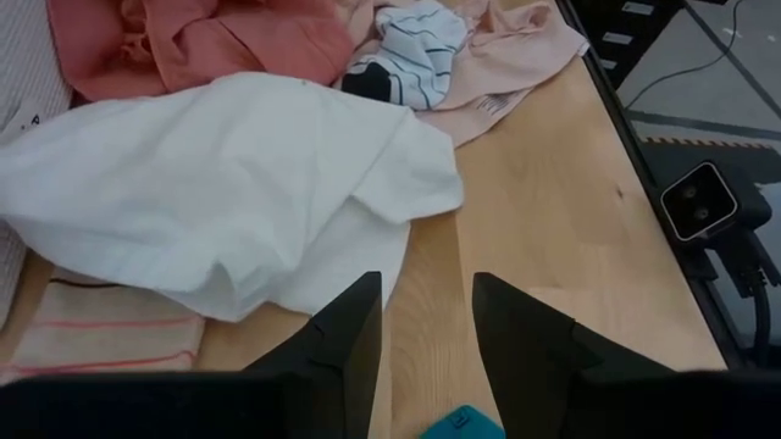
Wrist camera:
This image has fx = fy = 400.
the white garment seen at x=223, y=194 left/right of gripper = left
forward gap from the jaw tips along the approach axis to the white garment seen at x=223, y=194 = 8.4cm
